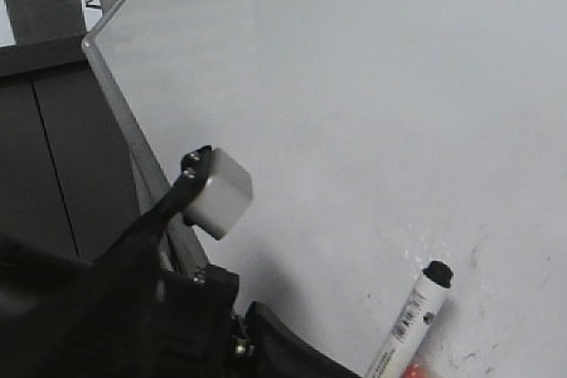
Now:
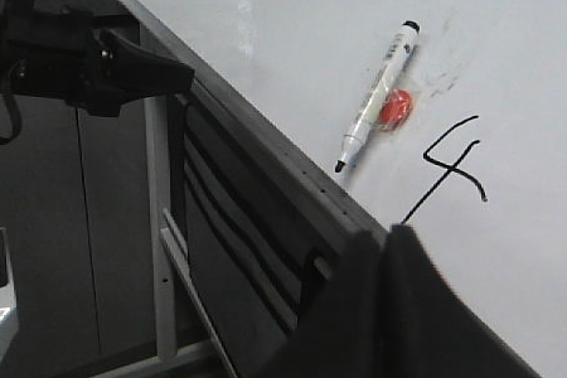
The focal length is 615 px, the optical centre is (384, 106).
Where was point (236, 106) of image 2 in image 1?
hidden
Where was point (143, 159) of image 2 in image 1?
[132, 199]
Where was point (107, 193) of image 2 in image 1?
[97, 237]
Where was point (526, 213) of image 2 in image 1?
out of view
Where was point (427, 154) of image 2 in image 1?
out of view
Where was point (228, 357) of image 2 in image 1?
out of view
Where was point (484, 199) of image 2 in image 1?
out of view
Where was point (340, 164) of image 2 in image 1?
out of view
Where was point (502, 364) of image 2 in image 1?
on the gripper
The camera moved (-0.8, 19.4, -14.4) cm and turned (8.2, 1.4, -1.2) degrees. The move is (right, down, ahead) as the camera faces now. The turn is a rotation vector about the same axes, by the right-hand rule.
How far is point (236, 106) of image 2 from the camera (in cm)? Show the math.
Match in image 1: hidden, so can't triangulate
Depth by eye ≈ 56.6 cm
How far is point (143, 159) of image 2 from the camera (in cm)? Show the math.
Match in image 1: (132, 199)
Lens distortion: small
With the camera's turn undone = (132, 199) rotated by (-8.2, -1.4, 1.2) degrees = (103, 287)
Shift in y = 287 - 159 = 128 px
Pixels from centre = 287 - 106 = 181 px
Depth = (focal length * move down - pixels from centre * move ahead) / shift = (615 * 19.4 - 181 * (-14.4)) / 128 = (11931 - (-2606.4)) / 128 = 14537.4 / 128 = 113.6 cm
